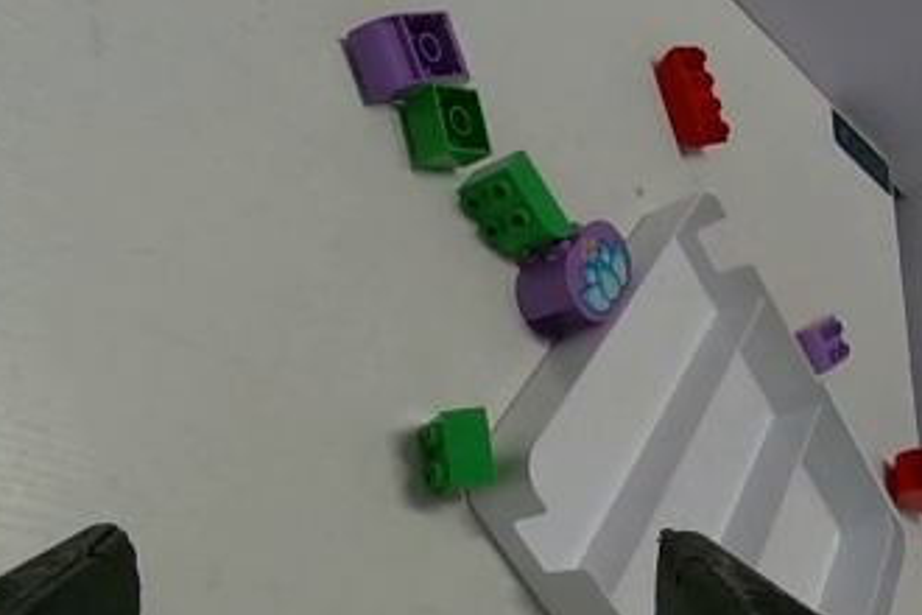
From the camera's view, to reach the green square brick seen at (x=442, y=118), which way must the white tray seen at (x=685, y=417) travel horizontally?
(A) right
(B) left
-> (B) left
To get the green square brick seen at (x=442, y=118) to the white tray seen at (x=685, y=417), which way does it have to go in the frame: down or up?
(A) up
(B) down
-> (B) down
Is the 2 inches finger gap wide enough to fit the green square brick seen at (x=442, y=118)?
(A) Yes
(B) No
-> (A) Yes
